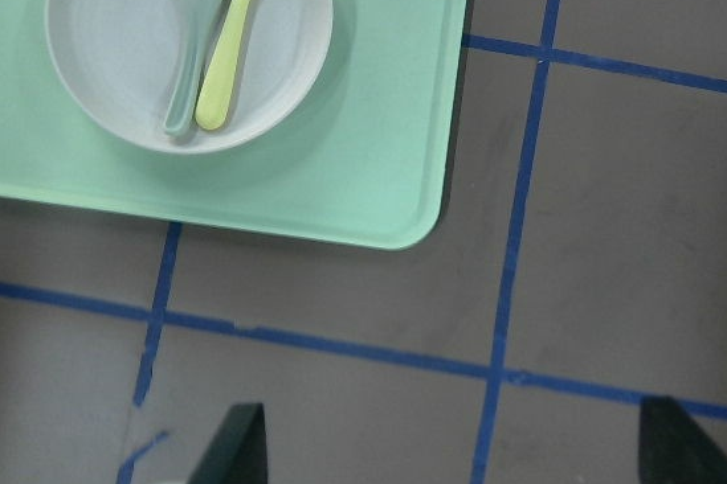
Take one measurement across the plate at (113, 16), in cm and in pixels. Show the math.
True span ≈ 19.6 cm
Opposite edges: (45, 14), (331, 14)
Span in the image = 331 - 45 = 286 px
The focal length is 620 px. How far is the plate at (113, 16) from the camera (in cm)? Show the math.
Distance = focal length * true span / span in the image = 620 * 19.6 / 286 = 42.5 cm
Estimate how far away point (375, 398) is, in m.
0.438
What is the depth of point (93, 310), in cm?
43.6
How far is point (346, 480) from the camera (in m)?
0.434
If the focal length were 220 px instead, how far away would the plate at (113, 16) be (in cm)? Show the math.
Distance = focal length * true span / span in the image = 220 * 19.6 / 286 = 15.1 cm
